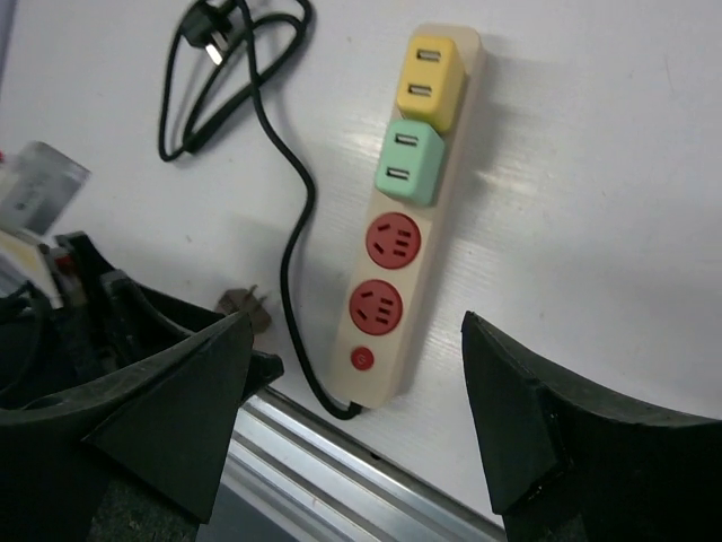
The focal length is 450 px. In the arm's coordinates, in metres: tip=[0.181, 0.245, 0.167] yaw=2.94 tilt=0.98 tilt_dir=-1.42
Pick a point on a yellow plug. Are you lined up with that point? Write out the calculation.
Yellow plug: pixel (432, 73)
Where the gripper would land, going straight down: (477, 301)
Gap right in the picture ≈ -0.003 m
Gap up in the picture ≈ 0.120 m
Picture right, in the arm's axes = (cos(yaw), sin(yaw)) = (cos(2.94), sin(2.94)) = (-0.980, 0.200)
Picture up, in the arm's axes = (-sin(yaw), cos(yaw)) = (-0.200, -0.980)
Move = gap right × picture right + gap up × picture up = -0.003 × (-0.980, 0.200) + 0.120 × (-0.200, -0.980) = (-0.021, -0.118) m
New position = tip + move = (0.181, 0.245) + (-0.021, -0.118) = (0.160, 0.127) m
Distance to move = √((-0.021)² + (-0.118)²) = 0.120 m
Lined up (within 0.02 m)? 0.120 ≥ 0.02, so no
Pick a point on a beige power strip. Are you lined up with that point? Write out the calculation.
Beige power strip: pixel (369, 360)
Where the gripper would land, going straight down: (477, 301)
Gap right in the picture ≈ -0.063 m
Gap up in the picture ≈ -0.039 m
Picture right, in the arm's axes = (cos(yaw), sin(yaw)) = (cos(2.94), sin(2.94)) = (-0.980, 0.200)
Picture up, in the arm's axes = (-sin(yaw), cos(yaw)) = (-0.200, -0.980)
Move = gap right × picture right + gap up × picture up = -0.063 × (-0.980, 0.200) + (-0.039) × (-0.200, -0.980) = (0.070, 0.026) m
New position = tip + move = (0.181, 0.245) + (0.070, 0.026) = (0.251, 0.271) m
Distance to move = √(0.070² + 0.026²) = 0.075 m
Lined up (within 0.02 m)? 0.075 ≥ 0.02, so no
